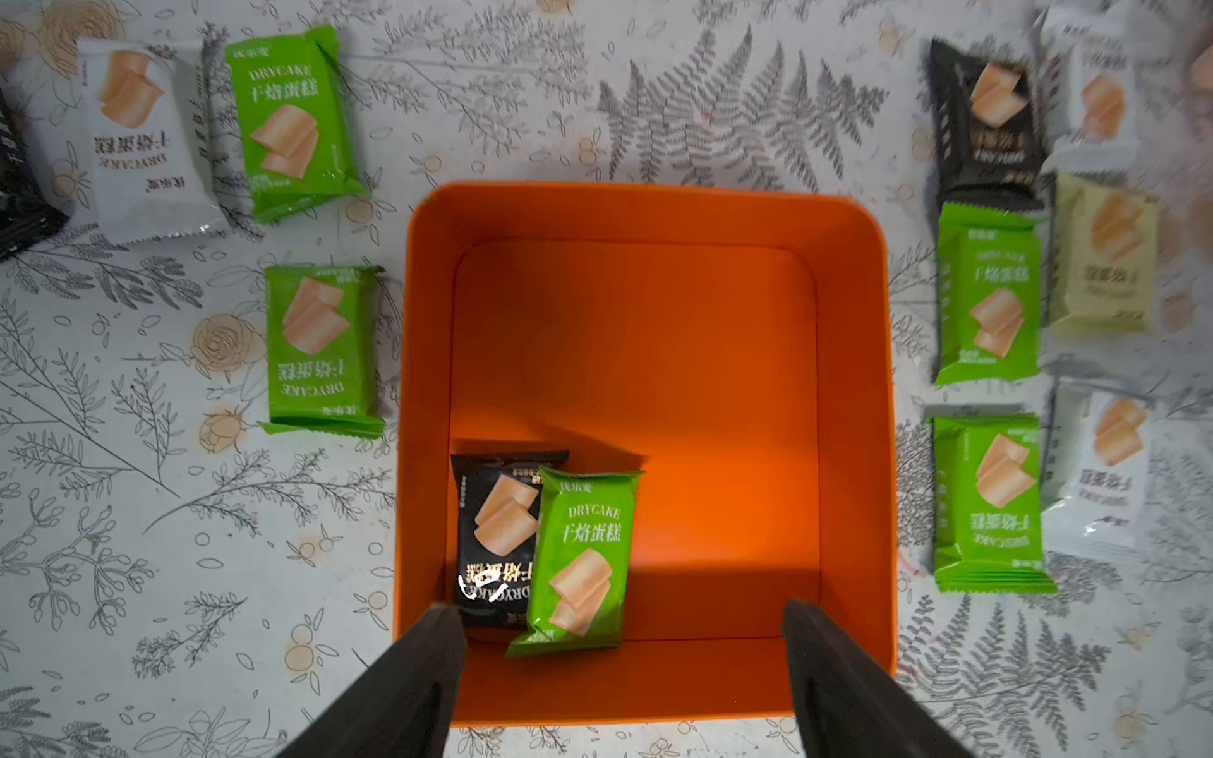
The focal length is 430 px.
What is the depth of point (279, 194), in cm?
20.1
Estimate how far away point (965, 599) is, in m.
0.227
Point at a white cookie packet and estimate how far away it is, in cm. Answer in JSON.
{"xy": [145, 88], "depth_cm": 19.5}
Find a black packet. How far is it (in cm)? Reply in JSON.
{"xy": [494, 577], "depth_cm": 19.1}
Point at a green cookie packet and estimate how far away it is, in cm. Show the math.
Location: (587, 506)
Edge pixels: (535, 559), (627, 570)
Size in the image = √((627 − 535)² + (570 − 559)²) = 93 px
Actual size ≈ 4.1 cm
Depth = focal length × actual size ÷ size in the image = 430 × 4.1 ÷ 93 = 19.0 cm
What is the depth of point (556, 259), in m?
0.219
